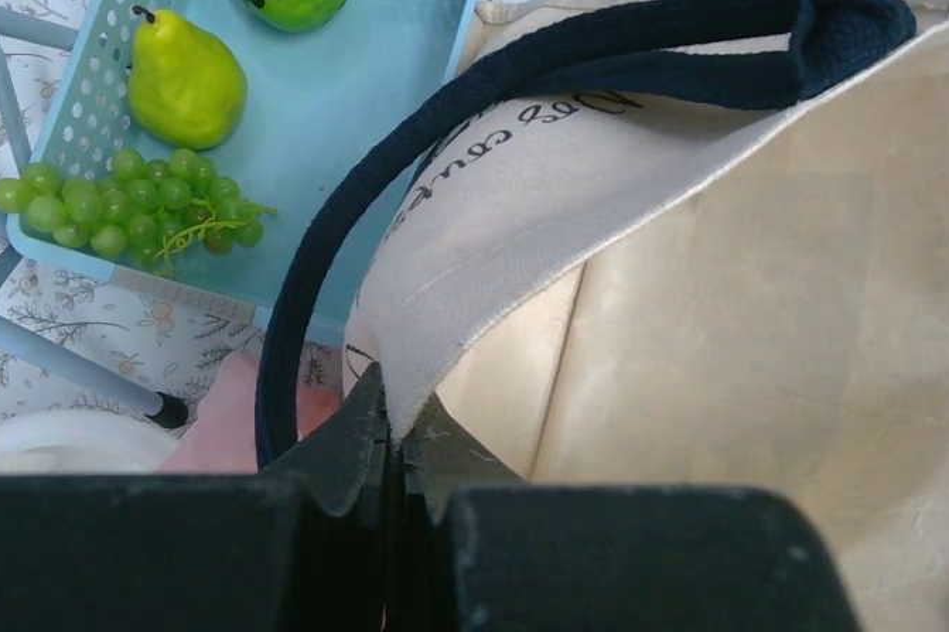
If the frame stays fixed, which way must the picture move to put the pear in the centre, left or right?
Right.
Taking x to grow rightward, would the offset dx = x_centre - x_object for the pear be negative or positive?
Positive.
